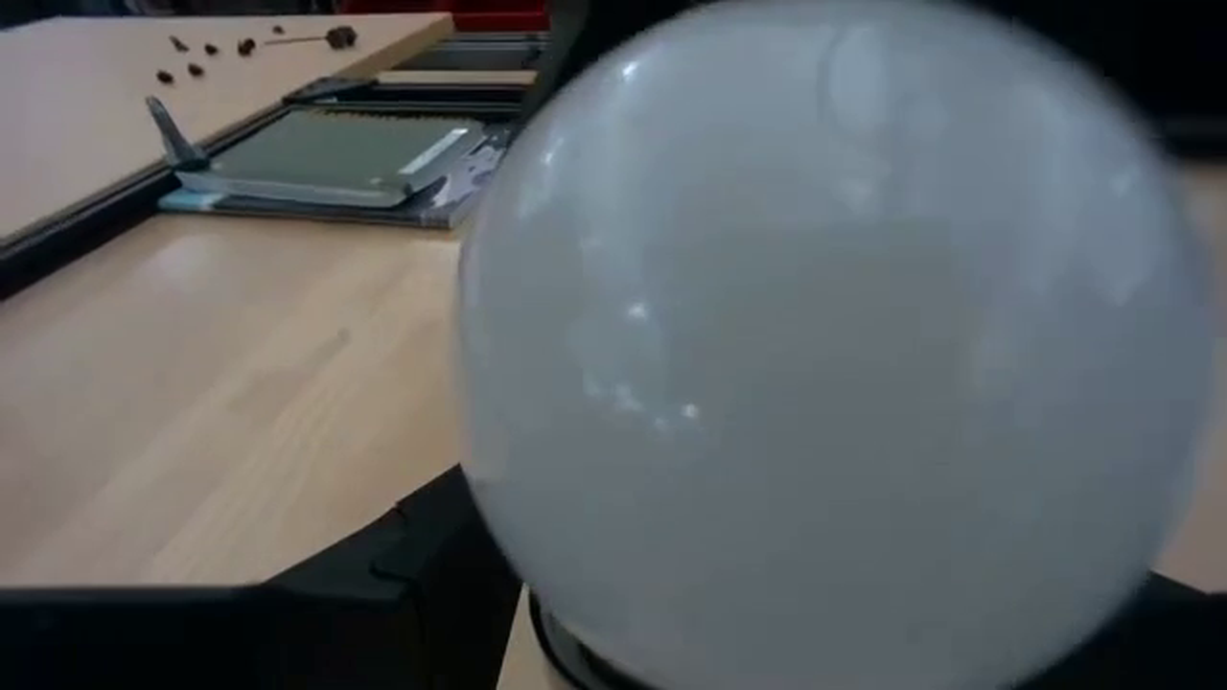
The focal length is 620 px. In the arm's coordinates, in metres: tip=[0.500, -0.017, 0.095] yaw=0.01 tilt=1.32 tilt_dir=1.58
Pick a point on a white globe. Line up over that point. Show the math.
White globe: pixel (815, 345)
Going straight down, the gripper lands: below the image
Offset right in the image ~ 0.009 m
Offset up in the image ~ -0.033 m, ignoring height (the point only appears above the landing spot because of the viewpoint)
Image right, in the arm's axes = (cos(yaw), sin(yaw)) = (cos(0.01), sin(0.01)) = (1.000, 0.010)
Image up, in the arm's axes = (-sin(yaw), cos(yaw)) = (-0.010, 1.000)
Move = offset right * image right + offset up * image up = 0.009 * (1.000, 0.010) + (-0.033) * (-0.010, 1.000) = (0.009, -0.033) m
Goal = tip + move = (0.500, -0.017) + (0.009, -0.033) = (0.509, -0.050) m
Distance to move = sqrt(0.009**2 + (-0.033)**2) = 0.034 m
Lined up before the move (within 0.02 m)? 0.034 >= 0.02, so no
